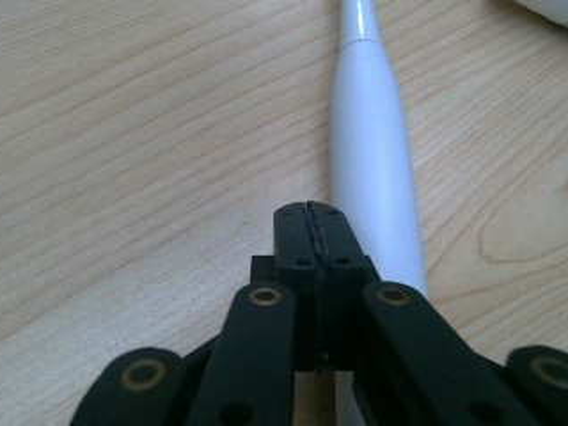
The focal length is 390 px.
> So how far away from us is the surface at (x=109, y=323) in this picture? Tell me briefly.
About 11.3 cm from the camera.
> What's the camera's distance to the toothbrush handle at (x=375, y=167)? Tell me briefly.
11.3 cm.
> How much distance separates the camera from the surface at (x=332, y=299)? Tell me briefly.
Estimated at 7.6 cm.
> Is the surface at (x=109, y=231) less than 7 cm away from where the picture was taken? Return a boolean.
false
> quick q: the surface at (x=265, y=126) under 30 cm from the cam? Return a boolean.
true
